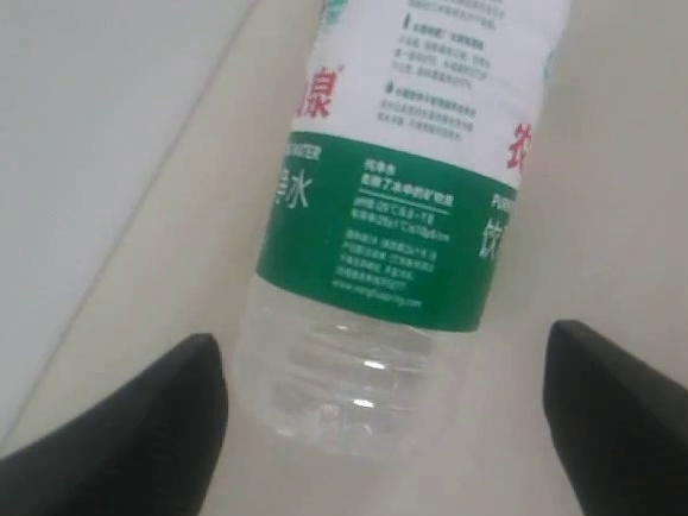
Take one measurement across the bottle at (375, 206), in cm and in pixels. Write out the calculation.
True size ~ 5.5 cm
Edges: (279, 179), (501, 242)
Size in the image = sqrt((501 - 279)**2 + (242 - 179)**2) = 231 px
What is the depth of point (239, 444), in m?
0.23
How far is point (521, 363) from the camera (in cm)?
18.1
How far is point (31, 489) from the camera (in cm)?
7.0
